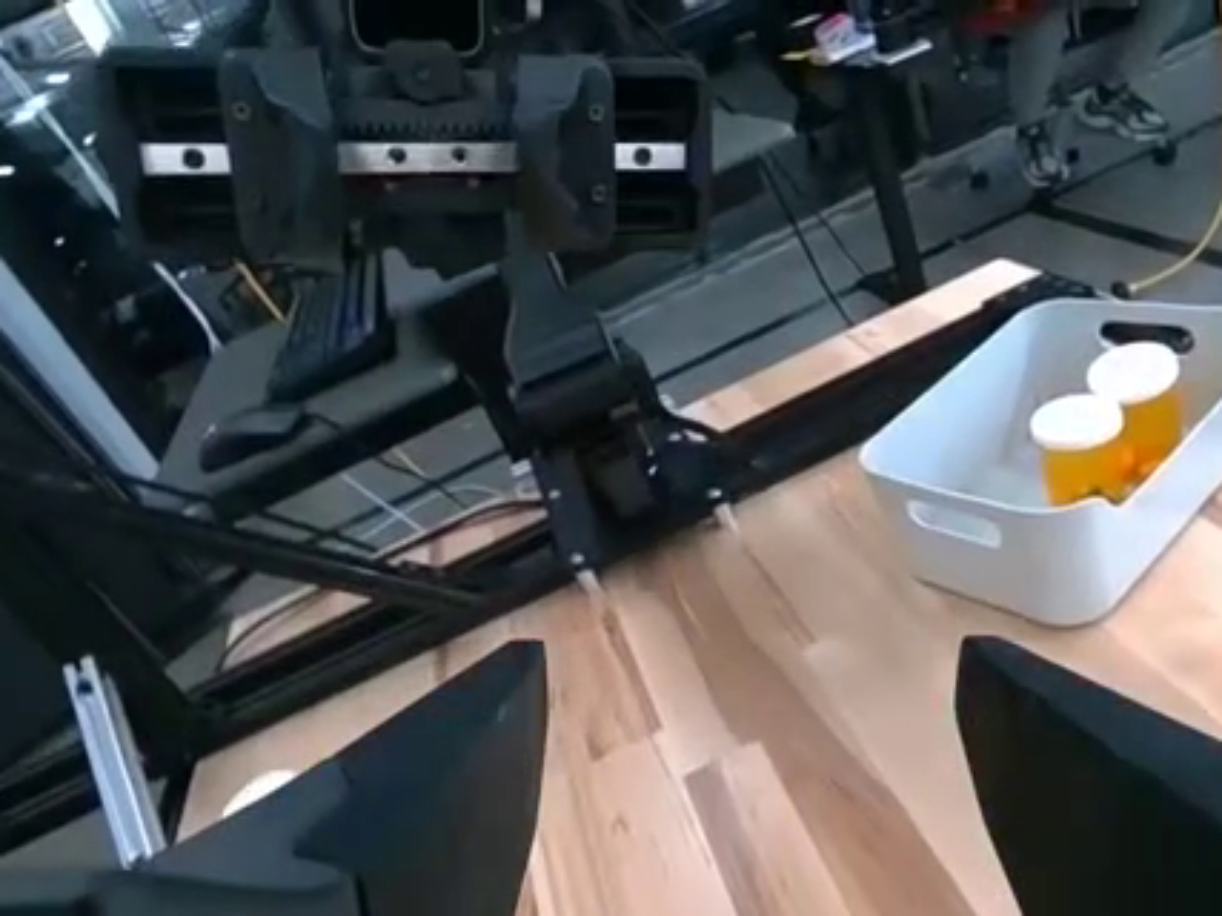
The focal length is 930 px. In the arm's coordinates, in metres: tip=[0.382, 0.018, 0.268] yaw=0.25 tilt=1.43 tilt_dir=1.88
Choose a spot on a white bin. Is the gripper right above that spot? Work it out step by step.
White bin: pixel (1031, 565)
Where the gripper would land: below the picture
Offset right in the picture ≈ 0.090 m
Offset up in the picture ≈ 0.292 m
Picture right, in the arm's axes = (cos(yaw), sin(yaw)) = (cos(0.25), sin(0.25)) = (0.969, 0.247)
Picture up, in the arm's axes = (-sin(yaw), cos(yaw)) = (-0.247, 0.969)
Move = offset right * picture right + offset up * picture up = 0.090 * (0.969, 0.247) + 0.292 * (-0.247, 0.969) = (0.015, 0.305) m
New position = tip + move = (0.382, 0.018) + (0.015, 0.305) = (0.397, 0.323) m
Distance to move = sqrt(0.015^2 + 0.305^2) = 0.305 m
Lined up (within 0.02 m)? 0.305 >= 0.02, so no
